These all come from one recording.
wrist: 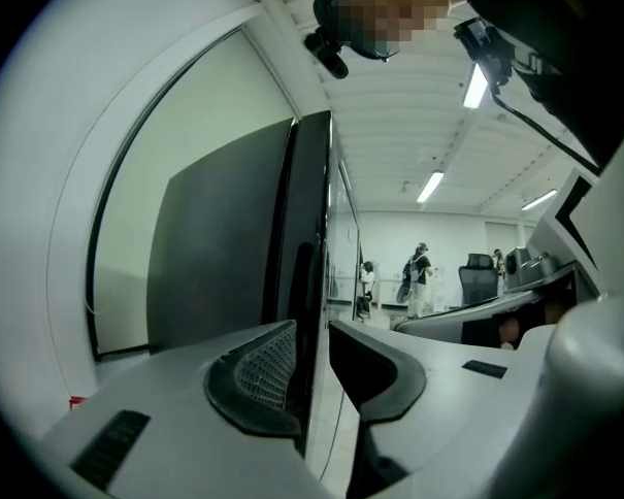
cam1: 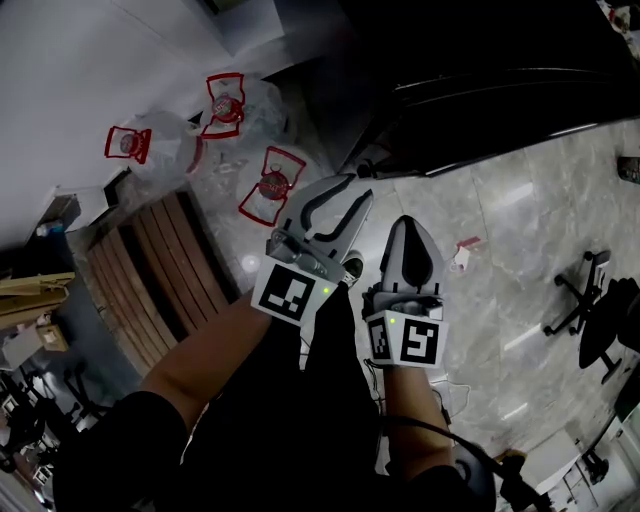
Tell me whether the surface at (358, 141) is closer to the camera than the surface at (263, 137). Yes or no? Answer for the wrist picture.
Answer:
No.
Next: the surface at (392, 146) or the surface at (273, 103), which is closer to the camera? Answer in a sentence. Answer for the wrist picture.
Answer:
The surface at (273, 103) is nearer the lens.
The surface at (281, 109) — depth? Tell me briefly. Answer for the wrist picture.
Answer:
Somewhere near 1.27 m.
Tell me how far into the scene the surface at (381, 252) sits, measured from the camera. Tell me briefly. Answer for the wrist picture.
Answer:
Roughly 4.02 m from the viewpoint.
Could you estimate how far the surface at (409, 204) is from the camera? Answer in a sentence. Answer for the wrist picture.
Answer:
Its depth is about 3.91 m.
